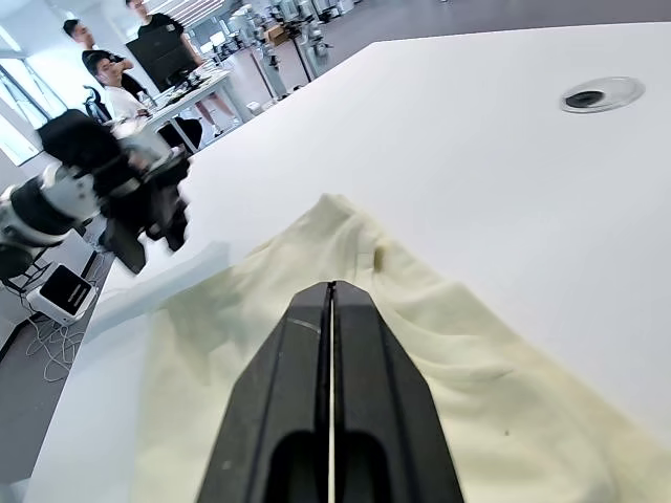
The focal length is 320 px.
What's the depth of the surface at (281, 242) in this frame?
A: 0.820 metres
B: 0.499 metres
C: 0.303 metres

C

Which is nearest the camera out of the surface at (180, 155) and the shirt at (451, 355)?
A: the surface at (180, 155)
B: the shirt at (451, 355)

B

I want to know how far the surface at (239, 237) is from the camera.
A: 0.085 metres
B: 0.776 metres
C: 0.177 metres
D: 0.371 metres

D

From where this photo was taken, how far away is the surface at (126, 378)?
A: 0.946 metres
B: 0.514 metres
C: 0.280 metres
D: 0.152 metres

C

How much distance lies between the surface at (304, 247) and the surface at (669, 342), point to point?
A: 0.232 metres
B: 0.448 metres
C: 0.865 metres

A

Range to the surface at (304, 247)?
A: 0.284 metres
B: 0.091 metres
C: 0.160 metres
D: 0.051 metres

A

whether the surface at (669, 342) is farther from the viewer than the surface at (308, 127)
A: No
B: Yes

A

